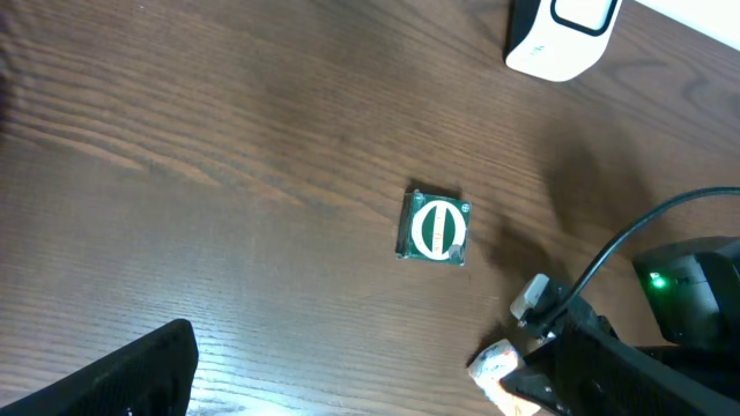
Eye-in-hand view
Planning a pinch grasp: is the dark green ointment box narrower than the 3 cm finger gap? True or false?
false
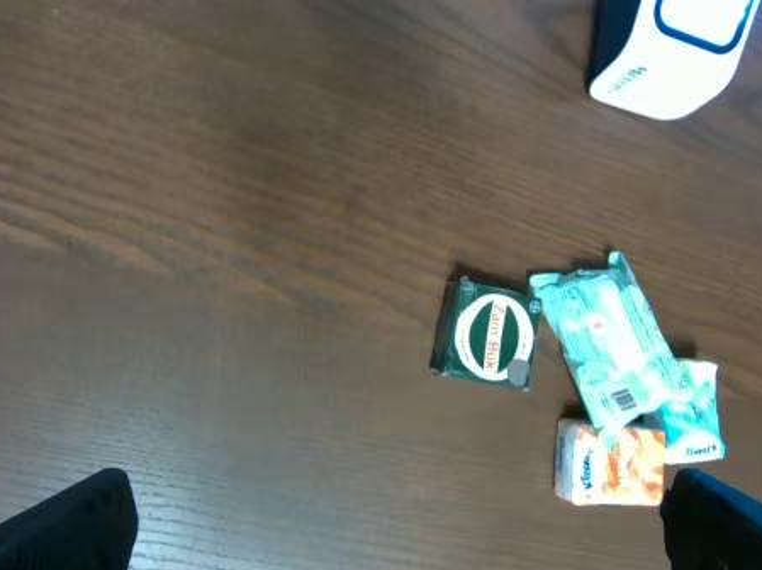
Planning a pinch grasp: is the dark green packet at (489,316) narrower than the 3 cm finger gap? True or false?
false
